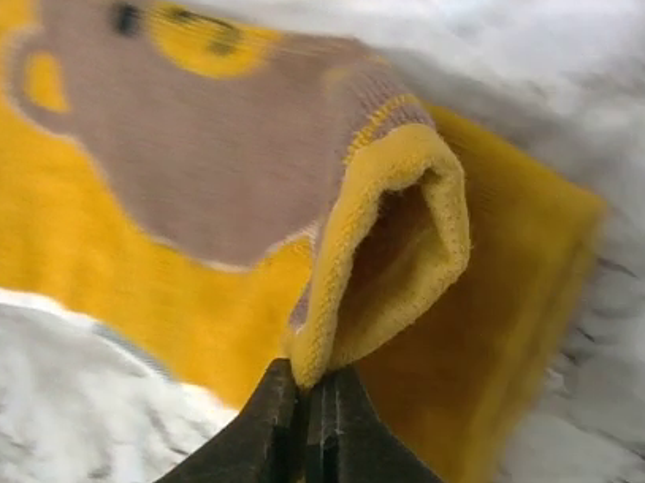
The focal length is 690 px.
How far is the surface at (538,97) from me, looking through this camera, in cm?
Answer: The surface at (538,97) appears at a camera distance of 17.3cm.
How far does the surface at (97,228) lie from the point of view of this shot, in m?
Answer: Relative to the camera, the surface at (97,228) sits at a depth of 0.249m.
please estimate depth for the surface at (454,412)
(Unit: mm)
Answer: Measured from the camera, the surface at (454,412) is 178mm away.
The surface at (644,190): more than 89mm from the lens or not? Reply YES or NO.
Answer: YES
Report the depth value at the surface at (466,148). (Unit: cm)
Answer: The surface at (466,148) sits 17.6cm from the camera.
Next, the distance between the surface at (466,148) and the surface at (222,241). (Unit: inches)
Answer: The distance separating the surface at (466,148) and the surface at (222,241) is roughly 3.4in.
